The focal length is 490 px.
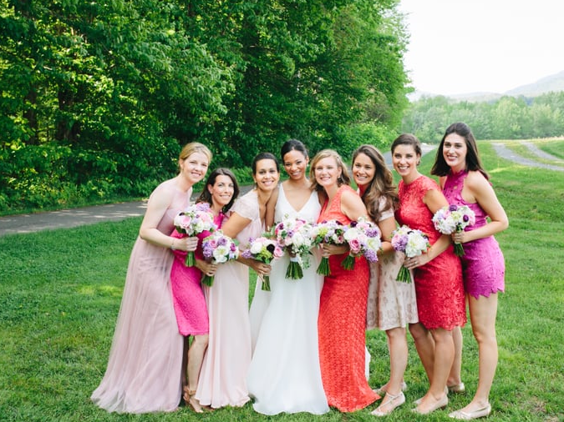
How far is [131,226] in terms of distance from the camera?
1289 cm

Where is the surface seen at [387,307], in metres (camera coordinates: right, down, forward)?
(1.01, 0.93, 4.64)

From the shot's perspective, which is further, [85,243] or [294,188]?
[85,243]

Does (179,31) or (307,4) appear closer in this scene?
(179,31)

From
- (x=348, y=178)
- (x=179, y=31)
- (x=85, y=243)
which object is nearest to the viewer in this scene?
(x=348, y=178)

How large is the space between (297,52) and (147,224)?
15.6 meters

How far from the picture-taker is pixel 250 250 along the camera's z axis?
449 centimetres

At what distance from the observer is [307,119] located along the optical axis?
78.1ft

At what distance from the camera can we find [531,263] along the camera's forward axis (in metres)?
10.1

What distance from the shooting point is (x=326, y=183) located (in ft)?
15.8

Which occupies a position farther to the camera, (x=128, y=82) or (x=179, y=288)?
(x=128, y=82)

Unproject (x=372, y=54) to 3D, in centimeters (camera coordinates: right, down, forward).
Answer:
(478, -829, 2555)

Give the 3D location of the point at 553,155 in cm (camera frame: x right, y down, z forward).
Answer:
(2490, -509, 4392)

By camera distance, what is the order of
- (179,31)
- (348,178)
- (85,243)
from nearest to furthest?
1. (348,178)
2. (85,243)
3. (179,31)

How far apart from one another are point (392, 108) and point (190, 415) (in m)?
46.7

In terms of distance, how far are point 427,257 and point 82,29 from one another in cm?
1162

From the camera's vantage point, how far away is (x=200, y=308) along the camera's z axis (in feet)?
15.4

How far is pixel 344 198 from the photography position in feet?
15.4

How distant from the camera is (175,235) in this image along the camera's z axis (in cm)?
471

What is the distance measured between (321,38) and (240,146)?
622cm

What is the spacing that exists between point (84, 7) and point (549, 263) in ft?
40.5

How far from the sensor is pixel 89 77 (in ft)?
51.4

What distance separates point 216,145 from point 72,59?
347 inches
